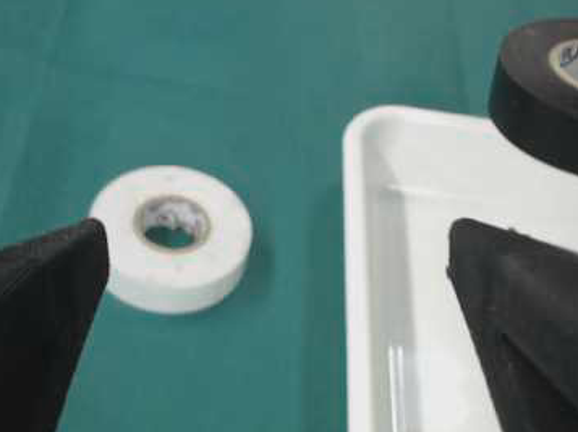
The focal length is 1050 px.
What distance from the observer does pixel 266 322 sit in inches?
18.58

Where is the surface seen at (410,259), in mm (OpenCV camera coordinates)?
(59, 21, 512)

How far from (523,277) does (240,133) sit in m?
0.438

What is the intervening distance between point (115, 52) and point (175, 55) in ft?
0.108

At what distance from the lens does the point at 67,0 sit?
1.975 feet

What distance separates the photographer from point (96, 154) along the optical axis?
1.722 ft

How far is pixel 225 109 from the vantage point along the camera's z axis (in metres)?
0.563

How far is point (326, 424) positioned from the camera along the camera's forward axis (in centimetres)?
44.1

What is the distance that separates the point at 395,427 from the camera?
0.443 meters

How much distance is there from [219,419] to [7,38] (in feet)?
0.850

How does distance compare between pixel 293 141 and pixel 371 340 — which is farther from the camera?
pixel 293 141

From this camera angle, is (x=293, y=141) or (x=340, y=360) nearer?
(x=340, y=360)

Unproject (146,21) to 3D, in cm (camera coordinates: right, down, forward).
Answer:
(-8.2, -11.1, 60.2)

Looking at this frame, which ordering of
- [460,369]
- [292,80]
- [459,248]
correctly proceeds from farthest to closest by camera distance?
1. [292,80]
2. [460,369]
3. [459,248]

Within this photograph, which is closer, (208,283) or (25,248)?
(25,248)

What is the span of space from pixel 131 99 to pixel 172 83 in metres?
0.026

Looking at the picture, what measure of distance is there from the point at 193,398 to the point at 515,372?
320 millimetres

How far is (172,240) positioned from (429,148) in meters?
0.140

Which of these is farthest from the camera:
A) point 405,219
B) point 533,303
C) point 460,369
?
point 405,219

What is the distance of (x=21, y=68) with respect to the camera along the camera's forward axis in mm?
558

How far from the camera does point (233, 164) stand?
21.14 inches

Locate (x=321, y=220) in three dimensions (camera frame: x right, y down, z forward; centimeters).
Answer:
(1.6, 0.2, 52.1)

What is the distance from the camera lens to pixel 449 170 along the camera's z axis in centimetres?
54.0
